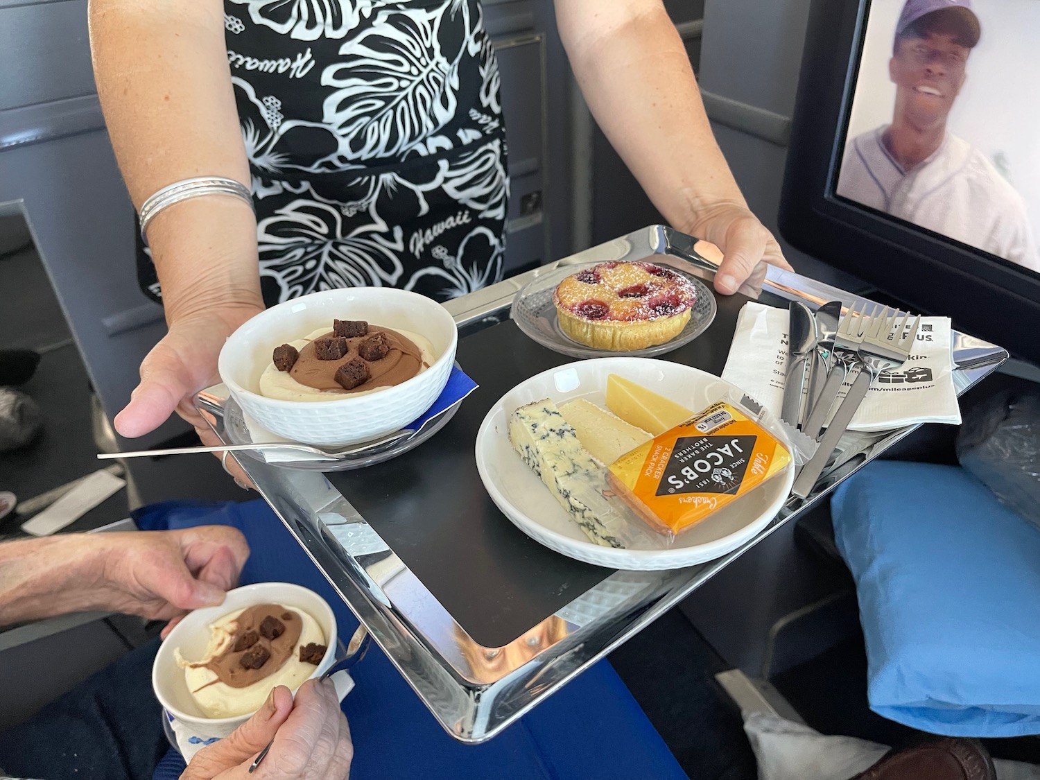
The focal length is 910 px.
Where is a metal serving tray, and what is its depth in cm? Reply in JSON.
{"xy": [591, 594], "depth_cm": 43.2}
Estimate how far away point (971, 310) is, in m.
0.723
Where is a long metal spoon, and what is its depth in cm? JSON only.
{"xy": [291, 445], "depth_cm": 49.6}
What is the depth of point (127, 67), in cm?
60.9
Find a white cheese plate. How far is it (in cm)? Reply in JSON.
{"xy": [548, 511], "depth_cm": 47.7}
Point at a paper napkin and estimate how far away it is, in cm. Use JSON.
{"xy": [442, 403], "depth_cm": 52.4}
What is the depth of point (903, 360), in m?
0.558
